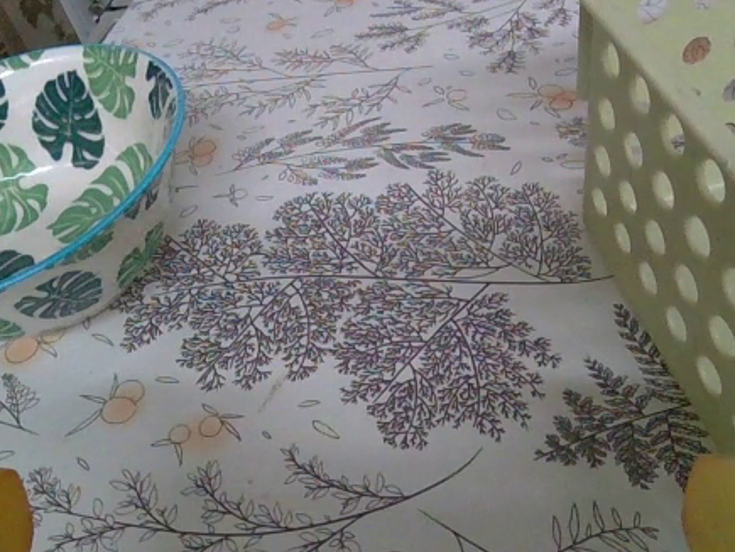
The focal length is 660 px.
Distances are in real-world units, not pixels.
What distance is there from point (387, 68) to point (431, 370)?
15.7 centimetres

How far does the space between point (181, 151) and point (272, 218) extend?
0.064 m

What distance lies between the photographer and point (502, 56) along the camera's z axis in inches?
11.15

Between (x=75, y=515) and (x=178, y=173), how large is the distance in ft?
0.454

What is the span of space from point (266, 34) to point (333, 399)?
21.4 cm

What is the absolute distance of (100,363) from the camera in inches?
8.06

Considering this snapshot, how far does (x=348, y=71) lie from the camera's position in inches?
11.51

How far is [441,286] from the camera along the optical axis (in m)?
0.206

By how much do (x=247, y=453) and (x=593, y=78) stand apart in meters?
0.134

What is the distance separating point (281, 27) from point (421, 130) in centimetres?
11.8

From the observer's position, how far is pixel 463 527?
158mm

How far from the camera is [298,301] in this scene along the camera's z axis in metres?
0.210

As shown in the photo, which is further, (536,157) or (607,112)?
(536,157)

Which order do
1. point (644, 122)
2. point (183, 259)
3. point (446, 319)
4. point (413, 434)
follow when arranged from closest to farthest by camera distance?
point (644, 122), point (413, 434), point (446, 319), point (183, 259)

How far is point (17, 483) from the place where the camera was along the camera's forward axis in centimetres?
9.2

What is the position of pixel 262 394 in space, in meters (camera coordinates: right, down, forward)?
(-0.030, 0.034, 0.189)

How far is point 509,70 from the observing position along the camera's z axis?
0.276 metres

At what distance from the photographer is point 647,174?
6.17 inches

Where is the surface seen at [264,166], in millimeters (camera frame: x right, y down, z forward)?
(-41, -43, 257)

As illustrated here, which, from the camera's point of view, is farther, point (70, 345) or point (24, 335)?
point (70, 345)

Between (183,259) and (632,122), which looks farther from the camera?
(183,259)

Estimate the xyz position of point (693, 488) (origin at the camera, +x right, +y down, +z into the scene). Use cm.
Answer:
(4.5, 3.0, 9.4)

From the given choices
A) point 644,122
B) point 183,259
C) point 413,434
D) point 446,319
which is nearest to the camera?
point 644,122
